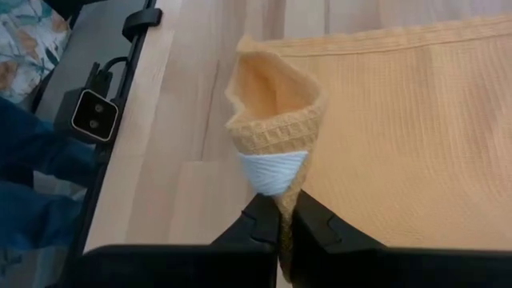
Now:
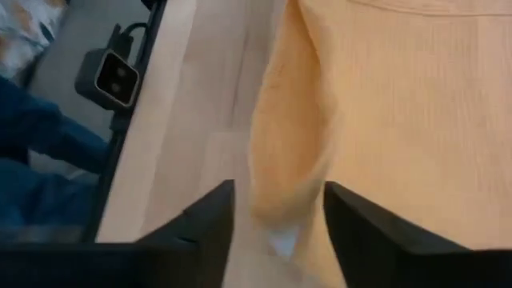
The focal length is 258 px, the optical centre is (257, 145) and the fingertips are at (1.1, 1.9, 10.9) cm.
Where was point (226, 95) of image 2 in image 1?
[198, 126]
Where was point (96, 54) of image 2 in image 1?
[74, 94]
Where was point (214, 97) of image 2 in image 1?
[187, 128]
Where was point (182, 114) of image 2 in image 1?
[158, 145]
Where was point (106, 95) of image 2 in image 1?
[84, 132]
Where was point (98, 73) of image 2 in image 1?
[74, 112]
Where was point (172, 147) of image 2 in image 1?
[148, 178]
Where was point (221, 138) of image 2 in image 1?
[193, 168]
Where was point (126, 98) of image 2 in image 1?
[105, 133]
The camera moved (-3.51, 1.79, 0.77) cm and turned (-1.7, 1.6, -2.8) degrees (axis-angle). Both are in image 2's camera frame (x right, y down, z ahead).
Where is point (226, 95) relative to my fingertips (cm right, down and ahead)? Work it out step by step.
Match in image 1: (198, 126)
Lens distortion: small
Corrected for the turn = (198, 126) rotated by (1.7, -1.6, 2.8) degrees = (191, 115)
Parallax in x = 191 - 226 = -35 px
Pixels from centre = 191 - 257 = -66 px
Depth = (focal length × move right - pixels from centre × move ahead) / parallax = (258 × (-3.51) - (-66) × 0.77) / (-35) = (-905.58 - (-50.82)) / (-35) = -854.76 / (-35) = 24.4 cm
Right of the camera = (x - centre x) × depth / focal length = (226 - 257) × 24.4 / 258 = -2.9 cm
Down from the camera = (y - centre y) × depth / focal length = (95 - 145) × 24.4 / 258 = -4.7 cm
Offset = (right, down, depth) - fingertips = (-2.9, -4.7, 24.4) - (1.1, 1.9, 10.9) = (-4.0, -6.6, 13.5) cm
Between the fingers? no
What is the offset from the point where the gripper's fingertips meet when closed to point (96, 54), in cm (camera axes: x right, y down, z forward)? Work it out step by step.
Match in image 1: (74, 94)
Lens distortion: small
Corrected for the turn = (74, 94) rotated by (1.7, -1.6, 2.8) degrees = (65, 76)
Parallax in x = 65 - 96 = -31 px
Pixels from centre = 65 - 257 = -192 px
Depth = (focal length × move right - pixels from centre × move ahead) / parallax = (258 × (-3.51) - (-192) × 0.77) / (-31) = (-905.58 - (-147.84)) / (-31) = -757.74 / (-31) = 24.4 cm
Right of the camera = (x - centre x) × depth / focal length = (96 - 257) × 24.4 / 258 = -15.2 cm
Down from the camera = (y - centre y) × depth / focal length = (54 - 145) × 24.4 / 258 = -8.6 cm
Offset = (right, down, depth) - fingertips = (-15.2, -8.6, 24.4) - (1.1, 1.9, 10.9) = (-16.3, -10.5, 13.5) cm
Between the fingers? no
